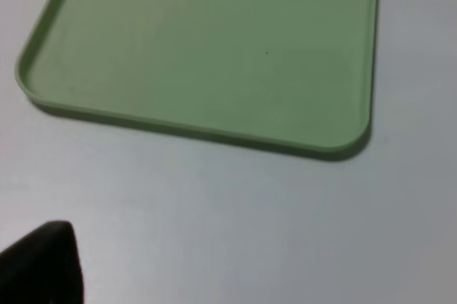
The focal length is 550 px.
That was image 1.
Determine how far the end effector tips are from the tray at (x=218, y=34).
35.1 centimetres
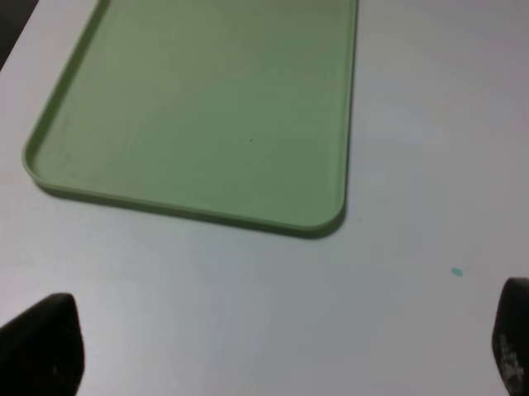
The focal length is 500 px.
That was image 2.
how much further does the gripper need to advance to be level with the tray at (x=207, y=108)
36.0 centimetres
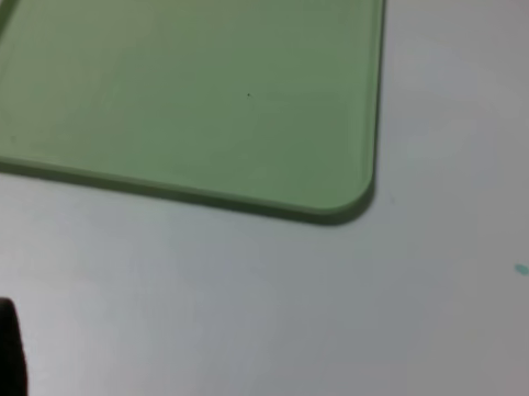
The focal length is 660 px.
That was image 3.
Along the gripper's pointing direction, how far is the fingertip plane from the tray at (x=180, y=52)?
35.8 centimetres
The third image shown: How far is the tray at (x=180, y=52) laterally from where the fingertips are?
6.5 centimetres left
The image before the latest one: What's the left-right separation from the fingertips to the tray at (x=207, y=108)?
5.8 centimetres left
